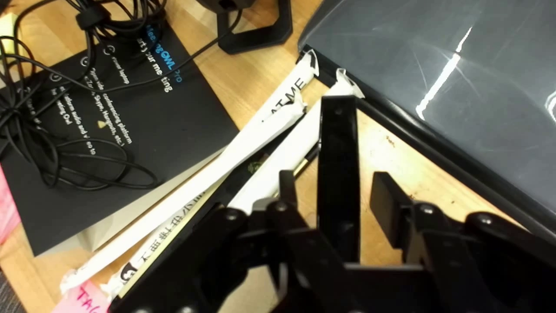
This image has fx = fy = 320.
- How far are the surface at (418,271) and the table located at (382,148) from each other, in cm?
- Around 14.3 centimetres.
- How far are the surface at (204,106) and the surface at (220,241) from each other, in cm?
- Around 17.6 centimetres.
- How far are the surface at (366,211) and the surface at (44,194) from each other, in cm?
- Around 24.0 centimetres.
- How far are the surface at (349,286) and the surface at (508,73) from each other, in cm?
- Around 20.0 centimetres.
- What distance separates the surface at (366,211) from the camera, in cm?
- Around 22.5 centimetres.
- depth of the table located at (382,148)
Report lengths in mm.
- Around 227 millimetres.
